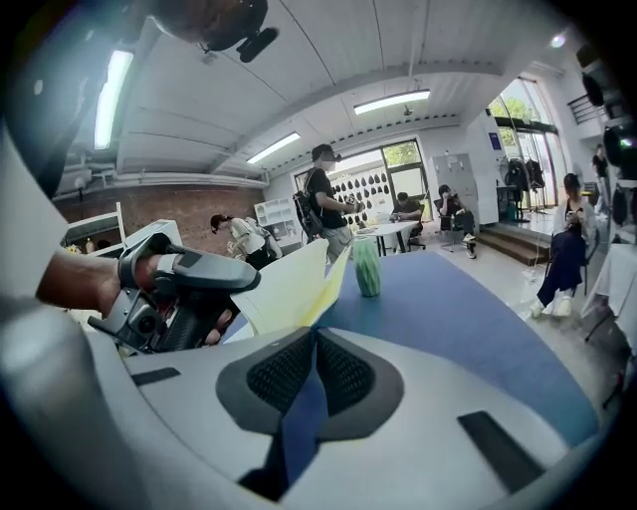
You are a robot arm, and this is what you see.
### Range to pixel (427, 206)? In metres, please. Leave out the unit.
3.51

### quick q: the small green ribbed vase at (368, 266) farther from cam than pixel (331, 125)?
No.

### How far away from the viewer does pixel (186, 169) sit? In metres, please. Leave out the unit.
2.64

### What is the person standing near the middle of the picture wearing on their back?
A backpack

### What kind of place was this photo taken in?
It is a bright indoor workshop-like room with a white ceiling, large windows and several people.

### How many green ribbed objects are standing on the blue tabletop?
One

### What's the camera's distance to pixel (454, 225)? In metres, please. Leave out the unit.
2.14

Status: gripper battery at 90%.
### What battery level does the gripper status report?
90%

